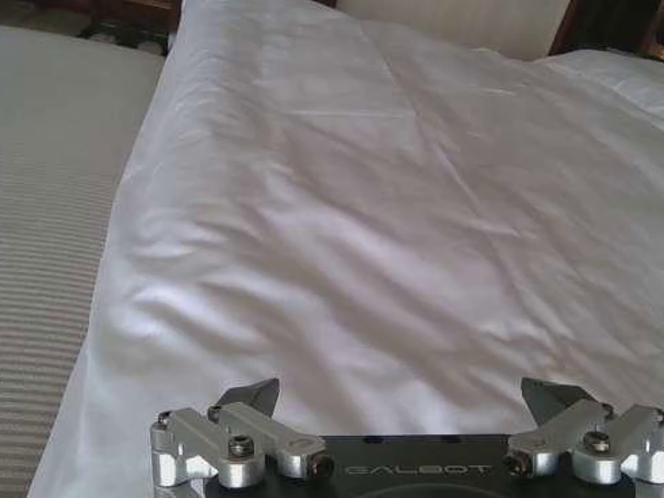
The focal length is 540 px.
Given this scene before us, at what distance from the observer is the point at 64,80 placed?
1.05 m

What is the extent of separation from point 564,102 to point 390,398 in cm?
97.5

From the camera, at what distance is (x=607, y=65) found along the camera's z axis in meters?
1.47

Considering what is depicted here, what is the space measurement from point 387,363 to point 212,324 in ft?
0.36

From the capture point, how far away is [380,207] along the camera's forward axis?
0.50 m

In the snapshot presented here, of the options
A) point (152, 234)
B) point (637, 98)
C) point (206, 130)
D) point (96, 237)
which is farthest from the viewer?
point (637, 98)

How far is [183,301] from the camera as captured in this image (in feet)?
1.17

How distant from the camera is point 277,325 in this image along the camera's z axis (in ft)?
1.13

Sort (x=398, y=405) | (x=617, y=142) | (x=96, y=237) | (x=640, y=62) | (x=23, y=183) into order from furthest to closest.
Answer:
(x=640, y=62)
(x=617, y=142)
(x=23, y=183)
(x=96, y=237)
(x=398, y=405)

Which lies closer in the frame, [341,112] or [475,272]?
[475,272]

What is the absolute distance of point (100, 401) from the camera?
300 mm

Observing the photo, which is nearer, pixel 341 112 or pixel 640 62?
pixel 341 112

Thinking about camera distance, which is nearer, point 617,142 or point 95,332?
point 95,332

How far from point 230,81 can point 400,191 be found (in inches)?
13.57

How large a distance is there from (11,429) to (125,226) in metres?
0.19

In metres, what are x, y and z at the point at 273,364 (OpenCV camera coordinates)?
(-0.033, 0.067, 0.311)

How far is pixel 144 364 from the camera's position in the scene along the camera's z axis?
315 millimetres

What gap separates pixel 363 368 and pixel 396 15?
3.29m

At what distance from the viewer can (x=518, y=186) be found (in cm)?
63.7

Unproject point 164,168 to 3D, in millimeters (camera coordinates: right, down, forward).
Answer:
(-163, -78, 540)

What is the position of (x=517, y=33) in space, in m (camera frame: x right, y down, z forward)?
(1.195, -1.389, 3.395)

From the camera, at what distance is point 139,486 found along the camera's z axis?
246mm

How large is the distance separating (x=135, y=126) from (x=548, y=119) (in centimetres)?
72.1
